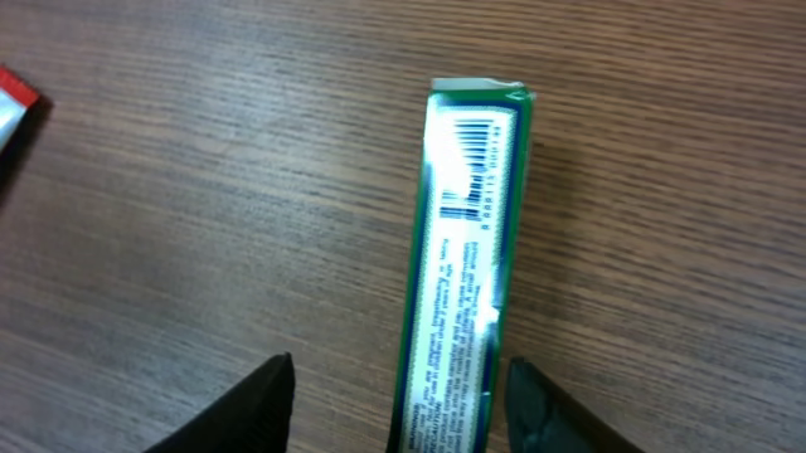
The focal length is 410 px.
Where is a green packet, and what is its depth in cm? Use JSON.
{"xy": [480, 107], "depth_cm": 9.0}
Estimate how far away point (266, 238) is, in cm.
14.3
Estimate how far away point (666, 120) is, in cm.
11.7
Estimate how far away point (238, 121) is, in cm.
14.7
